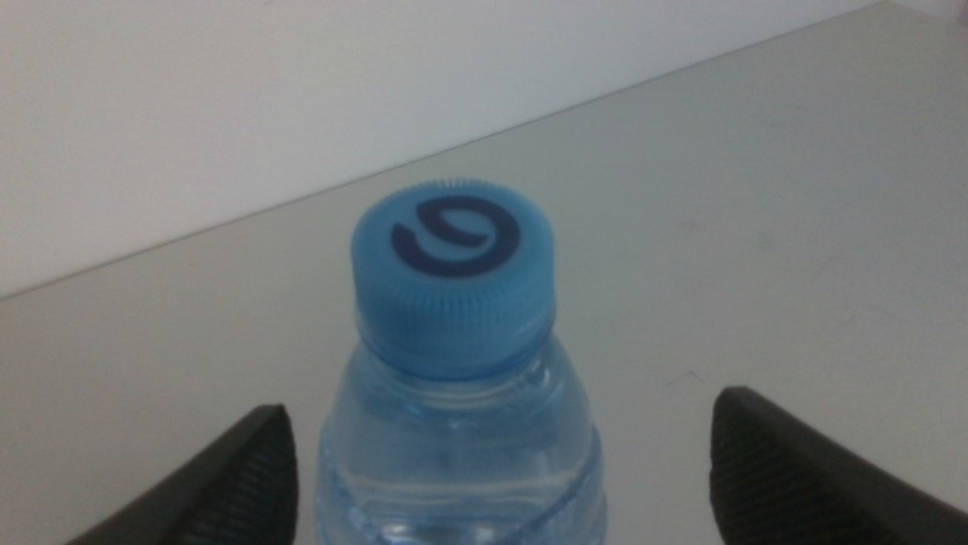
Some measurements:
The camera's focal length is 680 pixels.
Under 130 mm from my fingertips to the cap at (452, 273)?
(1) Yes
(2) No
2
